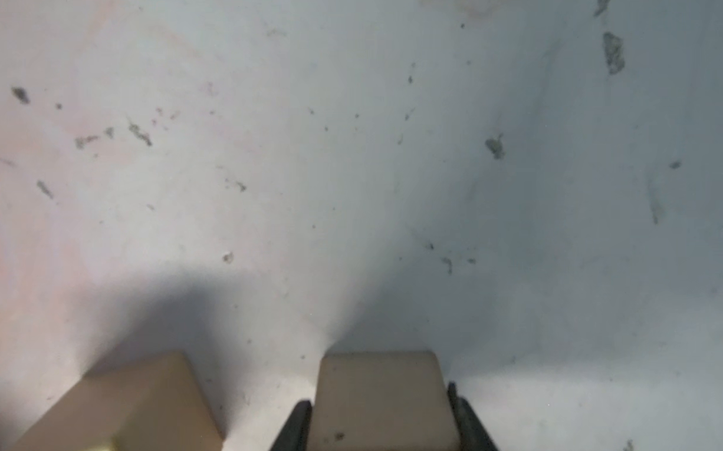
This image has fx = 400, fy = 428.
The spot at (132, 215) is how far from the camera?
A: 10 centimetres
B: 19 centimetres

A

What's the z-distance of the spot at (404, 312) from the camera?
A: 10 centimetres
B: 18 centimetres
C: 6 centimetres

A

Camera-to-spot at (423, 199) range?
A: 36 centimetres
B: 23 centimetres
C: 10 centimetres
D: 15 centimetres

C

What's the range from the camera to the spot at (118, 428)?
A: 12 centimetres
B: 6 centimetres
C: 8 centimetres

C

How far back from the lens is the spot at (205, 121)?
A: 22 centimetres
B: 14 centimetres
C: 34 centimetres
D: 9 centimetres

D

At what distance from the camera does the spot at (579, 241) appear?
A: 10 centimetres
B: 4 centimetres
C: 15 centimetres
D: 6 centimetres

A

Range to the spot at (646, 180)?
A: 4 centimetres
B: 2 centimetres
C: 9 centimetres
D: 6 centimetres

C

